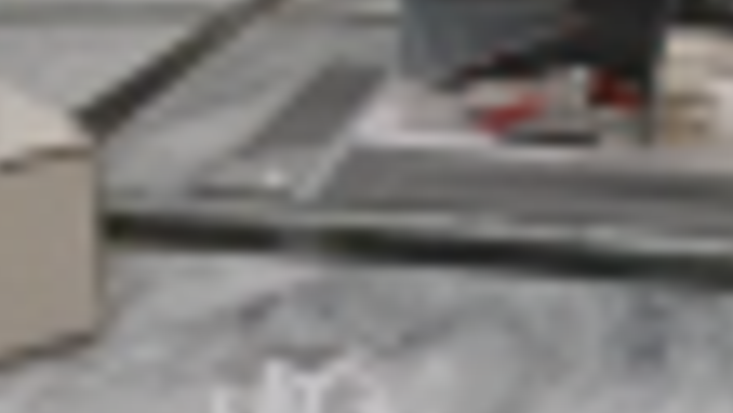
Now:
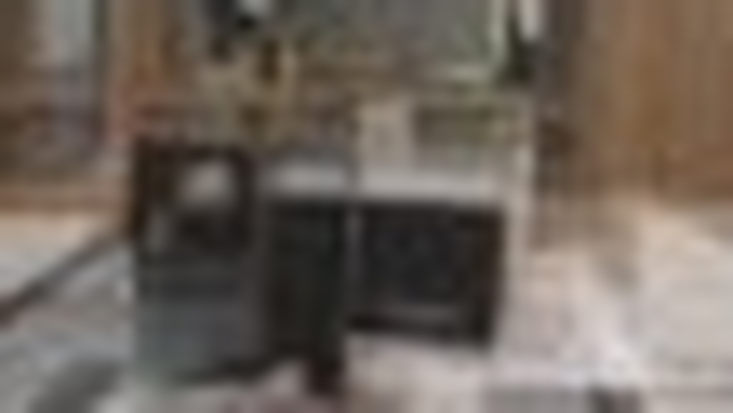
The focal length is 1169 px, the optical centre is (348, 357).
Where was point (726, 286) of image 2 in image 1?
out of view
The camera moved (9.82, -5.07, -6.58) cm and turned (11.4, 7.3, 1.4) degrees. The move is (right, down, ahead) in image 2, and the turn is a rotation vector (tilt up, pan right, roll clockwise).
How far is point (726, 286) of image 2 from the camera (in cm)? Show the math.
In image 1: out of view, so can't triangulate
Estimated depth ≈ 113.4 cm
